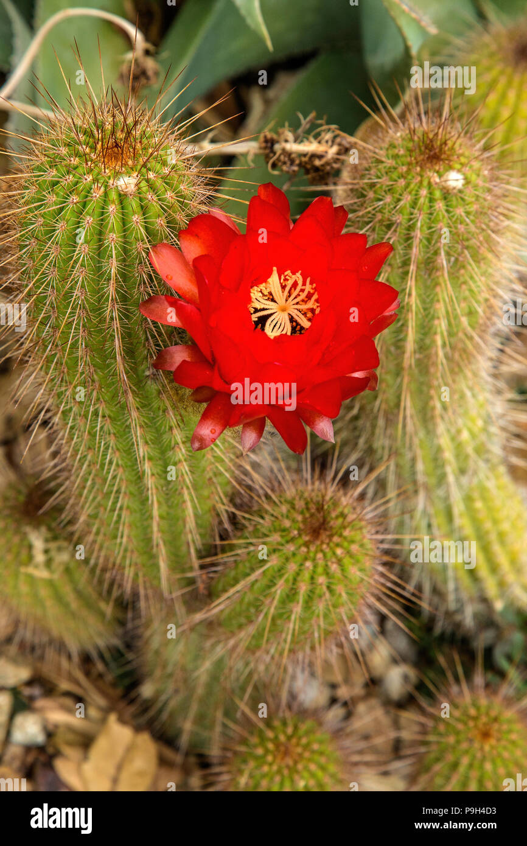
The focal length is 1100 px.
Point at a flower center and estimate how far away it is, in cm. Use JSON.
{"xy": [283, 304], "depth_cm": 33.5}
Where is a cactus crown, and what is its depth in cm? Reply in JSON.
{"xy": [303, 568], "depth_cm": 37.9}
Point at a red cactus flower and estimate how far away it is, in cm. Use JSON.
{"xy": [272, 317], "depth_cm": 33.4}
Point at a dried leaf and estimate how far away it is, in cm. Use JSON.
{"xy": [106, 755], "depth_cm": 45.2}
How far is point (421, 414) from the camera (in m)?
0.45
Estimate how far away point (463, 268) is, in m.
0.40
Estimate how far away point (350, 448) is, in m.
0.48
